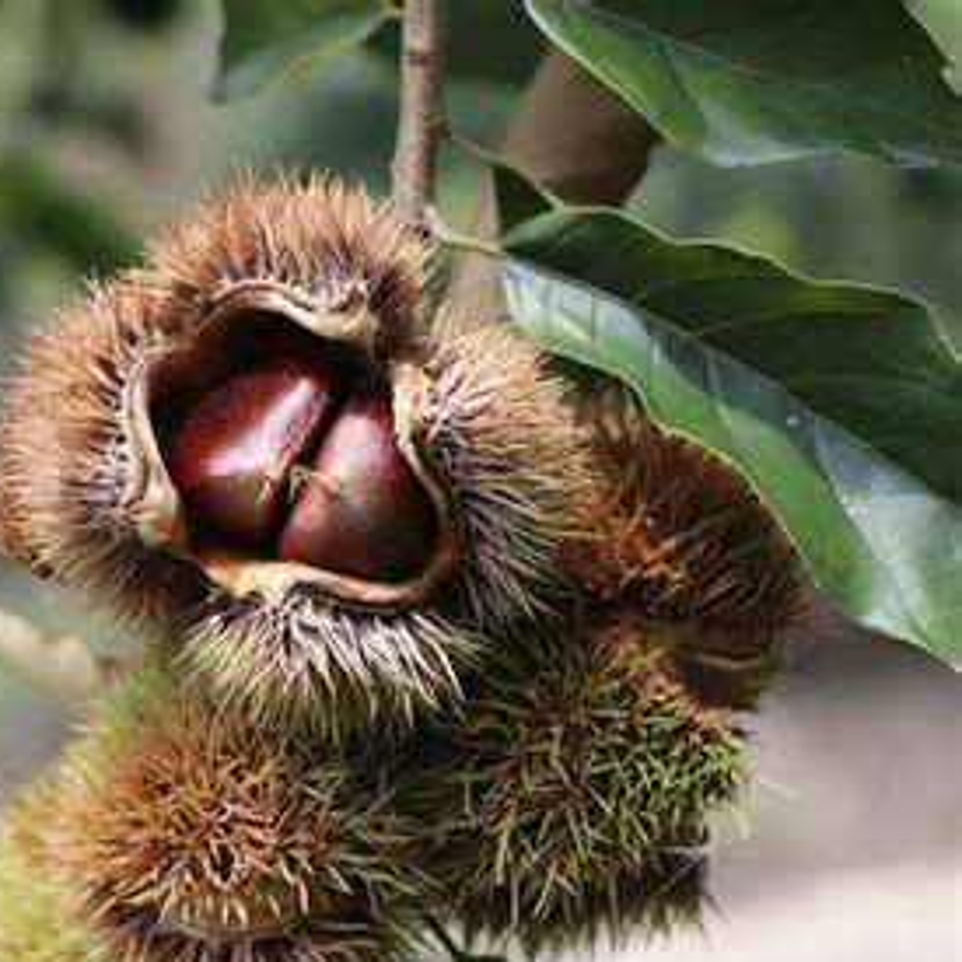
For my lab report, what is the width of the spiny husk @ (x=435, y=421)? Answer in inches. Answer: I'd estimate 3.2 in.
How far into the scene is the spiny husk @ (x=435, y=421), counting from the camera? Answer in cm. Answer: I'd estimate 47.7 cm.
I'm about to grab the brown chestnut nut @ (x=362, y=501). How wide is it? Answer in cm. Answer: The brown chestnut nut @ (x=362, y=501): about 2.5 cm.
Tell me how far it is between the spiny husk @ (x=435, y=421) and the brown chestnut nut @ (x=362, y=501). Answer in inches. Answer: It comes to 0.6 in.
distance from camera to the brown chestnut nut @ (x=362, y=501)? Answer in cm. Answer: Roughly 47.8 cm.
